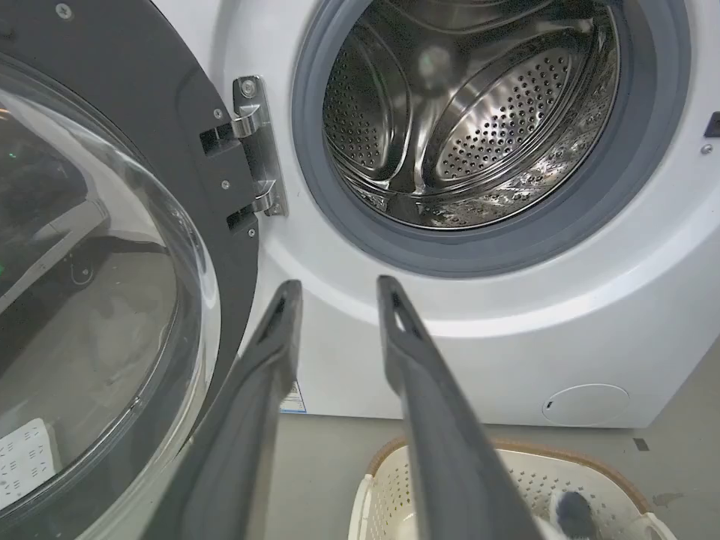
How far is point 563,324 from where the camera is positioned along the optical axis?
1.454 feet

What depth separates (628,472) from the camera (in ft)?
1.810

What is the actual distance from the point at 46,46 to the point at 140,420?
0.266 meters

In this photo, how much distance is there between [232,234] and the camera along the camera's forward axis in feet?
1.079

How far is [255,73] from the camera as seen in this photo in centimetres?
31.7

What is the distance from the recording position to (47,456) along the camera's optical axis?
0.880 ft

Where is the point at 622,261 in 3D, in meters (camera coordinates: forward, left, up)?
(0.407, -0.282, 0.009)

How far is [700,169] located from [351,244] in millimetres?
340

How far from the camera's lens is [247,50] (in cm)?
30.6

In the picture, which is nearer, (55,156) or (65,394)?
(55,156)

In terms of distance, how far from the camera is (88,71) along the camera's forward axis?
0.652 ft

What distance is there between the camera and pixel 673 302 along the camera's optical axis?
41.1cm

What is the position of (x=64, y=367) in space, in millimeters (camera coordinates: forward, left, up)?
(263, 226, -75)

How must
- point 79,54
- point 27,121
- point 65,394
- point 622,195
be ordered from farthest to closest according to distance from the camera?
point 622,195
point 65,394
point 79,54
point 27,121

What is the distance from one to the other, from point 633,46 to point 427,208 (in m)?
0.280

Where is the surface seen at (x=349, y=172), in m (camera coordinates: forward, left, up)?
(0.461, 0.015, 0.124)

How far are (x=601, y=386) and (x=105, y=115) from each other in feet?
2.039

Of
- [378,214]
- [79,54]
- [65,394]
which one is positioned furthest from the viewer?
[378,214]

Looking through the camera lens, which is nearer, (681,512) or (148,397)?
(148,397)

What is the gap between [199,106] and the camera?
26.7cm

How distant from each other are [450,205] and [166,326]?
0.399m

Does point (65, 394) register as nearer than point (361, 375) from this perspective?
Yes

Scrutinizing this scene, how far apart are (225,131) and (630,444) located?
2.343 ft
